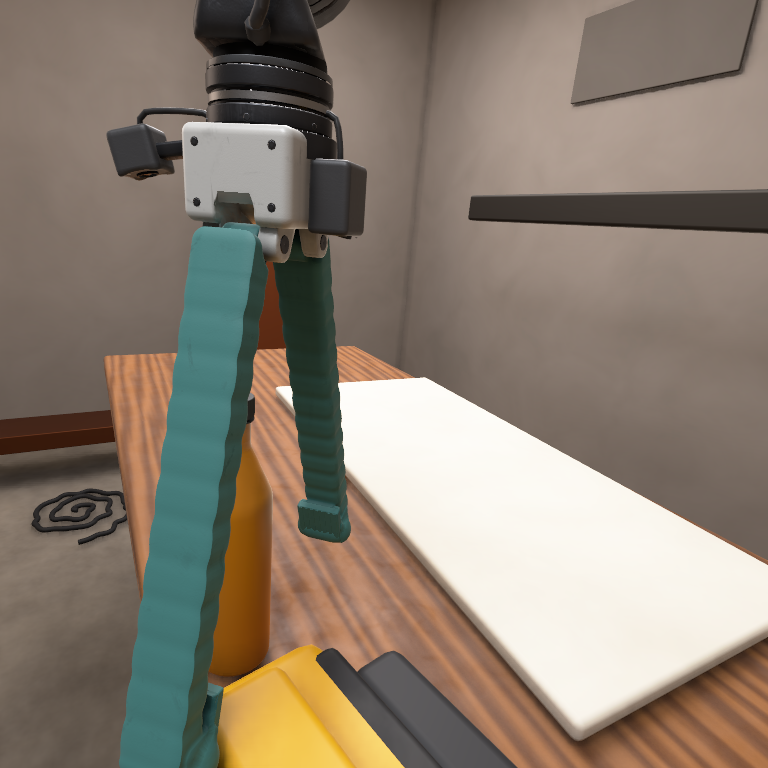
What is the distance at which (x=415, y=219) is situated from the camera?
11.006ft

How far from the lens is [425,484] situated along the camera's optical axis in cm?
84.4

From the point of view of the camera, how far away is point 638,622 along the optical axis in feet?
1.876

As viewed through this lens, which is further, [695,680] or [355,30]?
[355,30]

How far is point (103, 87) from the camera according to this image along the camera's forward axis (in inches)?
91.70

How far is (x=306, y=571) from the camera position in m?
0.643

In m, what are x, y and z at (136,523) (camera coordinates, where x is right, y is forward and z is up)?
(-0.355, 0.710, -0.200)

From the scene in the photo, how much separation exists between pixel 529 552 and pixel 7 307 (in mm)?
2713

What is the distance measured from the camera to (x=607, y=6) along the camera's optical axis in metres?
2.062

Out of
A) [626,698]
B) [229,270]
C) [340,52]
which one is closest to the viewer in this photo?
[229,270]

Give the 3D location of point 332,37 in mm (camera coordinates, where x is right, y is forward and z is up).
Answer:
(-287, 2767, 1934)

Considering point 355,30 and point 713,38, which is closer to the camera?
point 713,38

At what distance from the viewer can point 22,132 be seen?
7.326 ft

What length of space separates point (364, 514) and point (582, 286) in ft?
6.139

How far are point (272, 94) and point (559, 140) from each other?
2.472m

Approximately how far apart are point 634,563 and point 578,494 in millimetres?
186

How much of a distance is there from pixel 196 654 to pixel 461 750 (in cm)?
20.4

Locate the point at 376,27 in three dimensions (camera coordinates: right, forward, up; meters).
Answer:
(-0.043, 2.870, 2.064)

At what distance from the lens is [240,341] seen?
231 mm

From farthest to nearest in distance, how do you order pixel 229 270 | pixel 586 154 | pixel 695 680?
pixel 586 154
pixel 695 680
pixel 229 270

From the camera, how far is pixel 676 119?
1.860 meters

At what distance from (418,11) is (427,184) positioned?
970 mm
